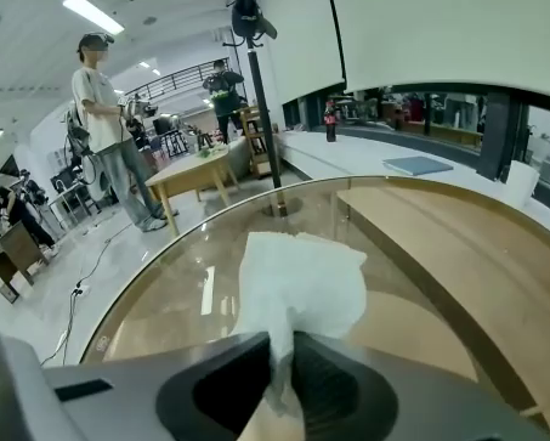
the point at column 281, row 122 camera depth = 2.698 m
the point at column 279, row 131 distance to camera = 2.607 m
the point at column 120, row 283 camera range = 1.009 m
distance from camera to the point at column 135, row 263 = 1.185 m
camera depth of the point at column 192, row 199 = 1.989 m
